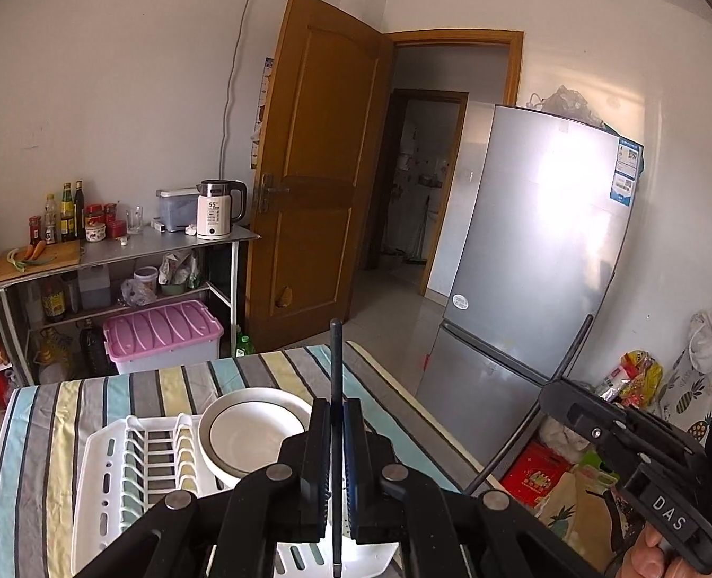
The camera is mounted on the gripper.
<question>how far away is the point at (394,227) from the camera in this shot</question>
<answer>378.0 centimeters.</answer>
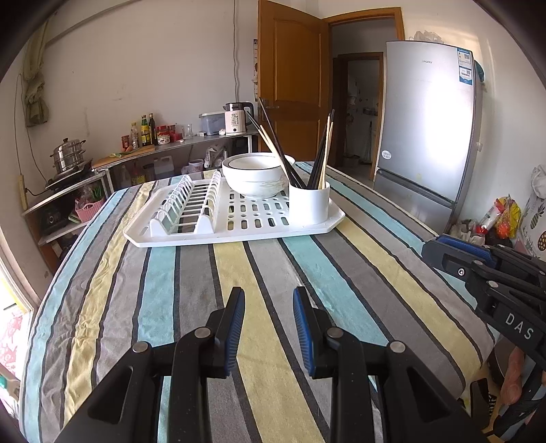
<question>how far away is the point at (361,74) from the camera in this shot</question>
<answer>243.1 centimeters.</answer>
